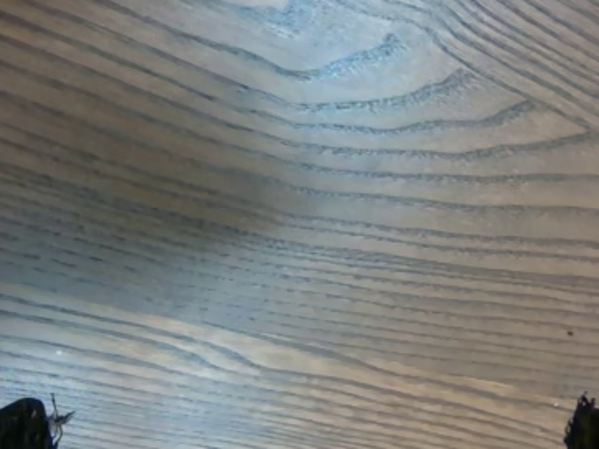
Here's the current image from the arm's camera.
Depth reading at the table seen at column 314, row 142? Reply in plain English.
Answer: Along the camera's viewing axis, the table seen at column 314, row 142 is 18.8 cm out.
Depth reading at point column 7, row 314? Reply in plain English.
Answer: Along the camera's viewing axis, point column 7, row 314 is 18.5 cm out.
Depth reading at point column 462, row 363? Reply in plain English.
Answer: Along the camera's viewing axis, point column 462, row 363 is 24.0 cm out.
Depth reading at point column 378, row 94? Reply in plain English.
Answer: Along the camera's viewing axis, point column 378, row 94 is 18.8 cm out.
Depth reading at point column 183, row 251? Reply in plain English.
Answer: Along the camera's viewing axis, point column 183, row 251 is 19.1 cm out.
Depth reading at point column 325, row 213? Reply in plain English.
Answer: Along the camera's viewing axis, point column 325, row 213 is 19.9 cm out.
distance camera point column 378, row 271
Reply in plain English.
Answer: The estimated depth of point column 378, row 271 from the camera is 21.3 cm.
